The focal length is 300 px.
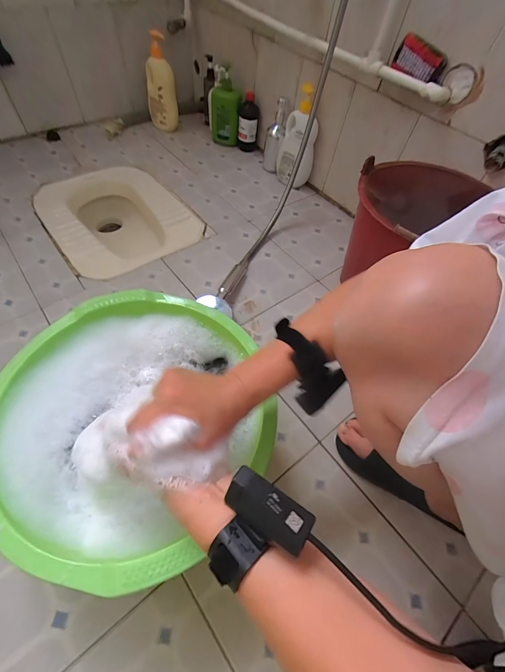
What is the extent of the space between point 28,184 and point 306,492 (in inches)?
45.17

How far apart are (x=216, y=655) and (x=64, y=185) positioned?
1.158 meters

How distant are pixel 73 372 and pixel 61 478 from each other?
5.51 inches

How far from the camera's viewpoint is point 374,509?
50.5 cm

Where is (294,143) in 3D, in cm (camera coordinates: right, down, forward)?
(12.8, -58.0, 89.6)

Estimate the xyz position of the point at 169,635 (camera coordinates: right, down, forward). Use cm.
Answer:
(-11.1, 40.3, 40.1)

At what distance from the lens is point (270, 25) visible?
2.647ft

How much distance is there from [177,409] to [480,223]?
0.292 m

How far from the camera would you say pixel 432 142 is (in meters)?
0.693

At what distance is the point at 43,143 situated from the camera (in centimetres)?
103.0

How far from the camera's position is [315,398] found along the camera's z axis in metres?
0.351

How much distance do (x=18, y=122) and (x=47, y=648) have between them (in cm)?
140.4

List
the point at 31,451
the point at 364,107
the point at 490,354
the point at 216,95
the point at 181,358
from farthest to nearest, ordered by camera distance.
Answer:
the point at 216,95
the point at 364,107
the point at 181,358
the point at 31,451
the point at 490,354

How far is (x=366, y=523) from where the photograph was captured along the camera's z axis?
0.493 meters

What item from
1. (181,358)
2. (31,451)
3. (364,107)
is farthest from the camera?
(364,107)

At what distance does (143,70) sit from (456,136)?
108.6 centimetres

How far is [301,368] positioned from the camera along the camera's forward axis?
0.337 metres

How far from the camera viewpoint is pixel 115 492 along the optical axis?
13.67 inches

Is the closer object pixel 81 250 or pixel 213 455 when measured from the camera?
pixel 213 455

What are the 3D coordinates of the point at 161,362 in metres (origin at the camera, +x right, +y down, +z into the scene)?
(-0.147, 0.042, 0.479)

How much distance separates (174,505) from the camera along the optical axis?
0.275 meters

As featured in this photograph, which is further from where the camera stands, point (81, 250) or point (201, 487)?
point (81, 250)
